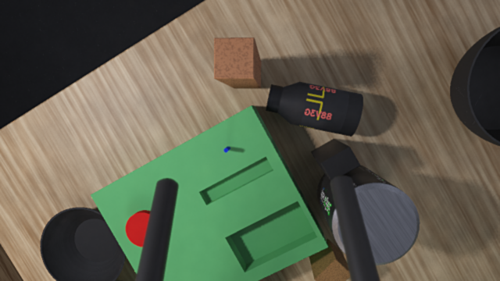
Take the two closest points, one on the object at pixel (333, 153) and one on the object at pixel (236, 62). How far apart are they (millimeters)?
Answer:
96 millimeters.
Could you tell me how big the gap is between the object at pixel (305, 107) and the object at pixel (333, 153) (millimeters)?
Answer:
7 millimeters.
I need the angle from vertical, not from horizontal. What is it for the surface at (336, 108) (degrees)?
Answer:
85 deg.
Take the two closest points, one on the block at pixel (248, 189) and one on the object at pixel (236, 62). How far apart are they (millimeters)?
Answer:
20 millimeters.
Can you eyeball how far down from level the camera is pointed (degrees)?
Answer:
83 deg.
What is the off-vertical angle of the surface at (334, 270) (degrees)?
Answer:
90 deg.
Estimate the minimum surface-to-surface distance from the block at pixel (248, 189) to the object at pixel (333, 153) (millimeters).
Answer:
32 millimeters.
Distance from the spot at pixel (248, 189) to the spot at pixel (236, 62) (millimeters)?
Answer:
140 millimeters.
